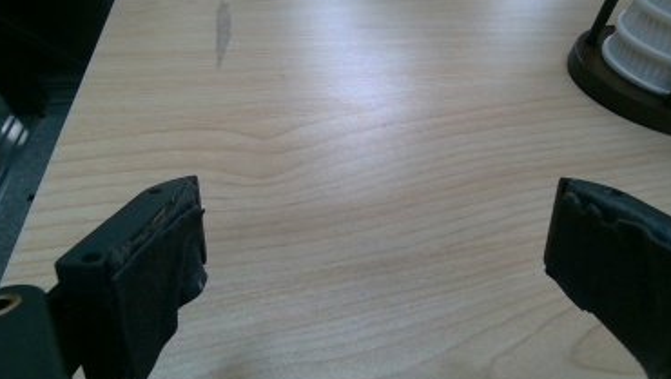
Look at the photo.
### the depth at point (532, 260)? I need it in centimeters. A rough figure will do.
Estimated at 14cm.

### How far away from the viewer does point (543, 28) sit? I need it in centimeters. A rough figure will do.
The camera is 28cm from point (543, 28).

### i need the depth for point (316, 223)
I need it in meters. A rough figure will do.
That's 0.15m.

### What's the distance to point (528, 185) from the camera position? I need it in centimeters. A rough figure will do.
17cm from the camera.

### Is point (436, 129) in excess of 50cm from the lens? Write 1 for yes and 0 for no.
0

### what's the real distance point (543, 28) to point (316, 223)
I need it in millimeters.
Roughly 238mm.

